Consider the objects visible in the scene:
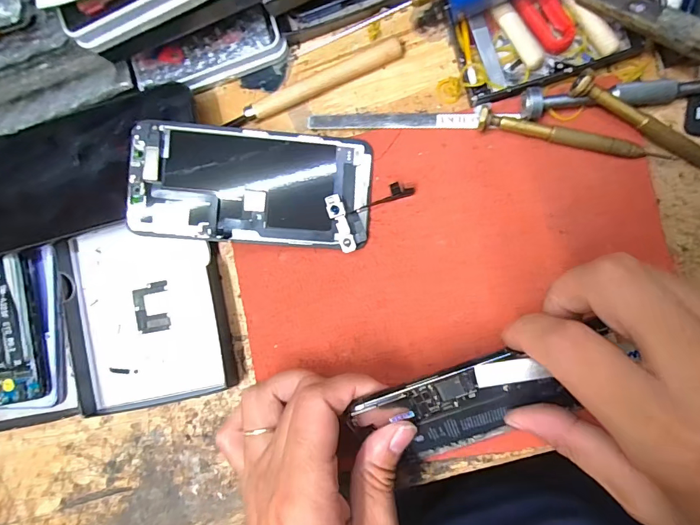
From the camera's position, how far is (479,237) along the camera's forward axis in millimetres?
234

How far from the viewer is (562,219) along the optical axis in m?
0.225

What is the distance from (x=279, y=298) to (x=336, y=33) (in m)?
0.174

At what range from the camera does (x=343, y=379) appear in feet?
0.654

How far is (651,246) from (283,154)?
0.220 metres

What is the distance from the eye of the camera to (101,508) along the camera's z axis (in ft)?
0.922

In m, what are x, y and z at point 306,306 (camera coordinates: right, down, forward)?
(-0.027, 0.028, 0.255)

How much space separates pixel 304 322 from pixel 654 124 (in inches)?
9.08

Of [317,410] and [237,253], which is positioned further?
[237,253]

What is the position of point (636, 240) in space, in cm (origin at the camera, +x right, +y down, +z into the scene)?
(16.3, -1.2, 21.5)

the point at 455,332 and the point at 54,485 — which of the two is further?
the point at 54,485

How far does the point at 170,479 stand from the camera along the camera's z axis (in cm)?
27.3

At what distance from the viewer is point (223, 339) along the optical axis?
255mm

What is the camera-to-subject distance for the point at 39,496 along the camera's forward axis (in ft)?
0.952

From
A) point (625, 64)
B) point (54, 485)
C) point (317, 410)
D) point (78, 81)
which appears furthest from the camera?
point (54, 485)

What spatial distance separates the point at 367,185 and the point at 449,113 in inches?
2.67

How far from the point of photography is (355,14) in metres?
0.253

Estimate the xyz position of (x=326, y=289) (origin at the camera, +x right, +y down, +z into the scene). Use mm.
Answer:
(-14, 17, 253)

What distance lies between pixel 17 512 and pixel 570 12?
48.1cm

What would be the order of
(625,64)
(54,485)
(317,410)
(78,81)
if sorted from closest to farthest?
1. (317,410)
2. (625,64)
3. (78,81)
4. (54,485)

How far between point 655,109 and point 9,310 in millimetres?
417

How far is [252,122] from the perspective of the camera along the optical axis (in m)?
0.264
